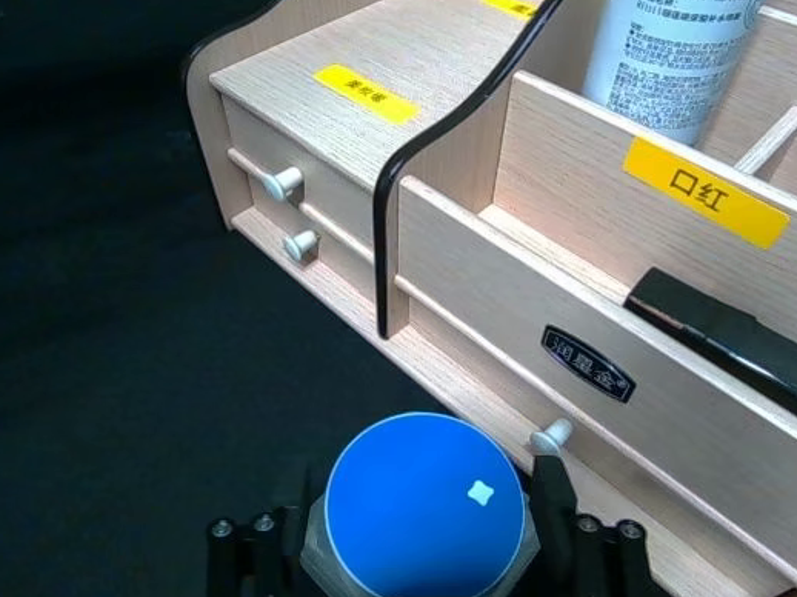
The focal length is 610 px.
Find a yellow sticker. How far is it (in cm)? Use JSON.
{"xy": [682, 180], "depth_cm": 18.4}
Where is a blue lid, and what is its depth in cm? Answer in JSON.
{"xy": [425, 511], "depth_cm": 16.0}
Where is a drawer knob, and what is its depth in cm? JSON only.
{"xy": [282, 183], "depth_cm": 24.0}
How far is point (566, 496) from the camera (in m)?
0.16
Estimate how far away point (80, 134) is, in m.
0.36
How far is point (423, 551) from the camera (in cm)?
15.3
